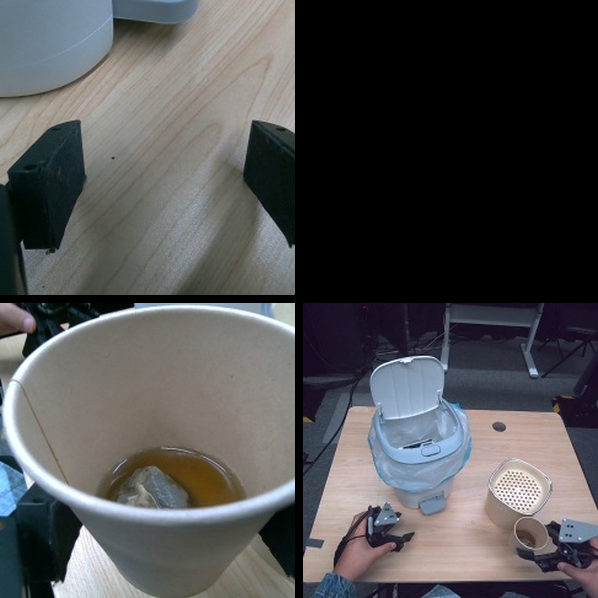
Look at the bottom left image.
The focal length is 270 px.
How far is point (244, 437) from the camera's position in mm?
95

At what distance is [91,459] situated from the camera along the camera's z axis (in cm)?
10.2

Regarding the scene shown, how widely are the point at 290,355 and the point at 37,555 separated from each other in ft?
0.281

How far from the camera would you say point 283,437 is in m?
0.079

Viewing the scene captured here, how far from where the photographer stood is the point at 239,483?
0.107 metres

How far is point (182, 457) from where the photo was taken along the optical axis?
12.6cm

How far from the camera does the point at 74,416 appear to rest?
86 millimetres

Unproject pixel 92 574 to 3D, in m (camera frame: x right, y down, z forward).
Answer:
(-0.035, 0.080, 0.171)

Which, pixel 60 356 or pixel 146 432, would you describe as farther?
pixel 146 432

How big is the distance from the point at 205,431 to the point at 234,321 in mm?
45

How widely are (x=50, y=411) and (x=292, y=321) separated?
163 millimetres

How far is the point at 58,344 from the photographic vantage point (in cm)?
7.3

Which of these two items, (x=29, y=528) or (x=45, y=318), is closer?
(x=29, y=528)

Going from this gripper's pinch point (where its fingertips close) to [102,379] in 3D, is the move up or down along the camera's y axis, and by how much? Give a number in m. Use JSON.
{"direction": "up", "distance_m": 0.030}

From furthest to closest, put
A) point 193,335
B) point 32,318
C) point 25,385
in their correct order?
point 32,318, point 193,335, point 25,385

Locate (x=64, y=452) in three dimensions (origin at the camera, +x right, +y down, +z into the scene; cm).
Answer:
(-2.7, 0.1, 8.5)

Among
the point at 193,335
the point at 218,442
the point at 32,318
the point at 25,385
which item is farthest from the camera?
the point at 32,318

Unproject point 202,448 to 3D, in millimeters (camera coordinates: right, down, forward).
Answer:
(25, -1, 122)

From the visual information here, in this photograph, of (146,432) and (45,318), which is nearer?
(146,432)

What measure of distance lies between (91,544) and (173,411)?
12.1 cm

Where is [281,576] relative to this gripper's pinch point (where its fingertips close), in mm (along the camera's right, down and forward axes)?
(75, 71, 51)

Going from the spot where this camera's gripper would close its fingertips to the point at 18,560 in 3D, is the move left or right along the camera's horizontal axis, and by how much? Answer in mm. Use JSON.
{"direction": "left", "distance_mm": 33}

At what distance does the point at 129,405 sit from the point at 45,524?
0.177 feet

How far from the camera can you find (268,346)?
0.250 feet

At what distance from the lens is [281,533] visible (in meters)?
0.079

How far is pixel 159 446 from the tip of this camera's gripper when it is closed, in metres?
0.019

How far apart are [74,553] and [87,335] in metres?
0.150
